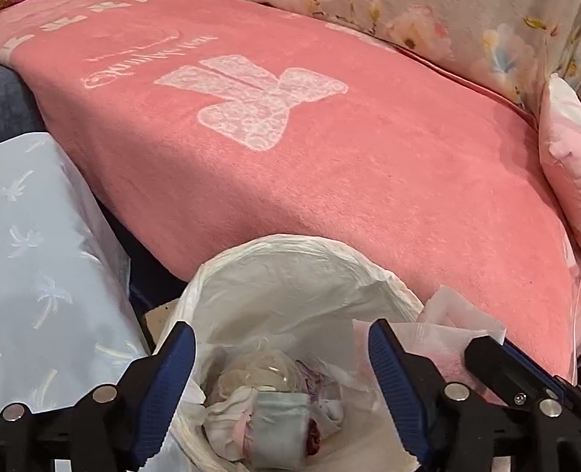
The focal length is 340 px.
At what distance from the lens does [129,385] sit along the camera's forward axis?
83 mm

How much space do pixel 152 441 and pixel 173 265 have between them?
432 mm

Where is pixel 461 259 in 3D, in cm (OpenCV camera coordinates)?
(18.7, 2.6, 33.9)

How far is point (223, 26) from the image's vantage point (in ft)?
2.06

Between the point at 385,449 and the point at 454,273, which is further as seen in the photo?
the point at 454,273

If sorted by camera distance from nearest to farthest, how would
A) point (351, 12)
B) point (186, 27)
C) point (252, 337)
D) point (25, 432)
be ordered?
point (25, 432) → point (252, 337) → point (186, 27) → point (351, 12)

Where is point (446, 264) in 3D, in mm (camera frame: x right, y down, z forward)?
(163, 29, 330)

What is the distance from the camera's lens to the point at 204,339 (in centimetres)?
33.5

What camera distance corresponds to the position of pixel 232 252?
305mm

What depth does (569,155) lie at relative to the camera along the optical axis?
393 mm

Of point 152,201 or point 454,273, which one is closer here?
point 454,273

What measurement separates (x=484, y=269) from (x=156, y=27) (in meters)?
0.73

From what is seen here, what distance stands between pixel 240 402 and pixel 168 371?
0.32 m

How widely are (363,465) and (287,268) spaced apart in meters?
0.21

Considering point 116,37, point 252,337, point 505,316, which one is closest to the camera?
point 505,316

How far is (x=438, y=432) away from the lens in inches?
2.68

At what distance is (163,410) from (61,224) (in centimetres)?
29.9

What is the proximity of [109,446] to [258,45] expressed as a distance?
2.197ft

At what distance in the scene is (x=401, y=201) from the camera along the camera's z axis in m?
0.38

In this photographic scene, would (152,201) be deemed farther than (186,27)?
No

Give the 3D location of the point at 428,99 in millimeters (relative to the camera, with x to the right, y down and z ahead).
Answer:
(272, -267, 590)

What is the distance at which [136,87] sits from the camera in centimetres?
40.3

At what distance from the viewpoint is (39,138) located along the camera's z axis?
0.37 meters
